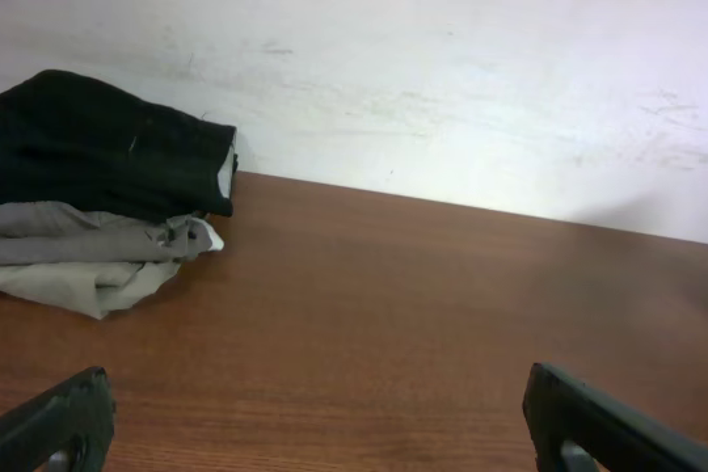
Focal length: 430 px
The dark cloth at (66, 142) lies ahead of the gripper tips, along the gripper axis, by 31.0cm.
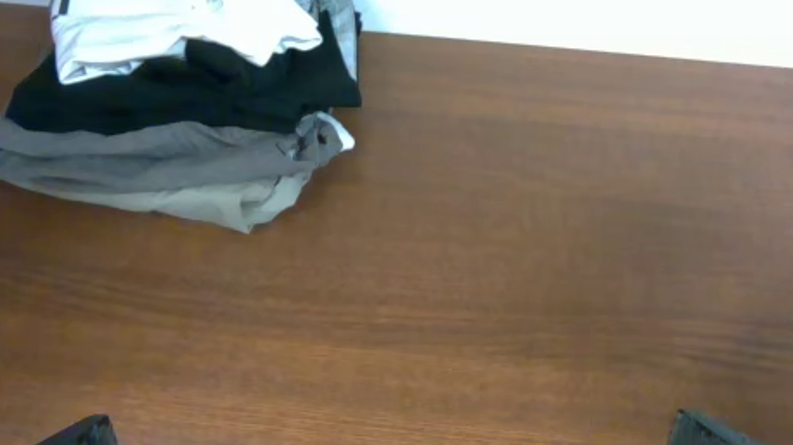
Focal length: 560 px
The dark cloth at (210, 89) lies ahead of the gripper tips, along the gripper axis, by 37.8cm.
